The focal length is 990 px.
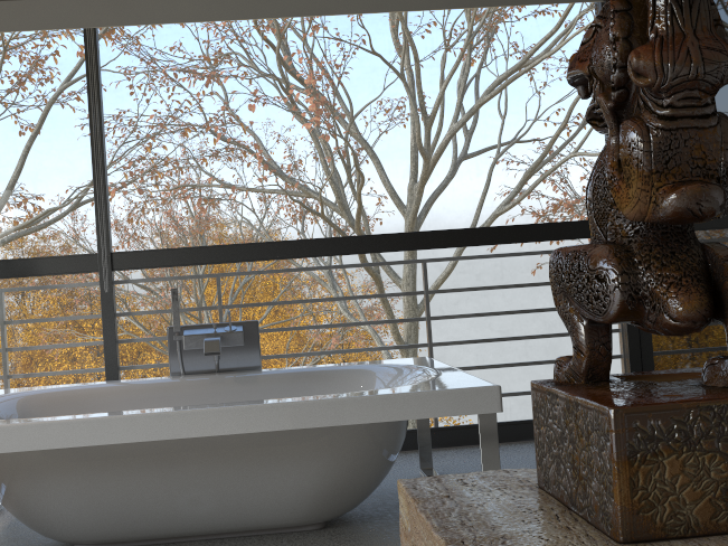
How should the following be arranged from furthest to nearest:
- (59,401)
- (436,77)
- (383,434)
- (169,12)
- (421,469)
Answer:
(436,77) > (169,12) > (421,469) > (59,401) > (383,434)

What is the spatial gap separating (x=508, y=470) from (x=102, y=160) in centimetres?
433

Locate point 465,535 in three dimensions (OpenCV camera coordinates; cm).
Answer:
(6, 15, 57)

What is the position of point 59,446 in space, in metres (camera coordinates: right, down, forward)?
(-0.90, 0.51, 2.91)

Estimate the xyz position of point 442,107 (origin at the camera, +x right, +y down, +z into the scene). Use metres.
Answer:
(1.40, -2.95, 17.73)

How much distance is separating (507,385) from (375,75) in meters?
2.33

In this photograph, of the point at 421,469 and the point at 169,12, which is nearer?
the point at 421,469

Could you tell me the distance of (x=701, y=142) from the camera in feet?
1.85

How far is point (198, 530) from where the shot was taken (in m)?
3.35

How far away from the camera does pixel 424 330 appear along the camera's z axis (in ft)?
22.0

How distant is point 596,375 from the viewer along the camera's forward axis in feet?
2.09

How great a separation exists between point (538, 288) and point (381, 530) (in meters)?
3.70

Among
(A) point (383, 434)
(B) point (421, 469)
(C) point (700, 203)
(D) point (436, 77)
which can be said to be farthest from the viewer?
(D) point (436, 77)

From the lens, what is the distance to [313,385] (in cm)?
411

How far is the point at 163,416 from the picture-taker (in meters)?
2.94

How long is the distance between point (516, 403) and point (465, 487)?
614cm

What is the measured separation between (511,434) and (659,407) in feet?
15.0

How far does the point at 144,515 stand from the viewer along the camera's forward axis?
326cm

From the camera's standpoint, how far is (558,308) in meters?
0.66

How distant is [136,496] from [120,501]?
59 millimetres

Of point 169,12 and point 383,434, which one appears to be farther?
point 169,12

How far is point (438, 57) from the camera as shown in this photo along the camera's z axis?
7.12m

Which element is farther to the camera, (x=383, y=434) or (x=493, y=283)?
(x=493, y=283)
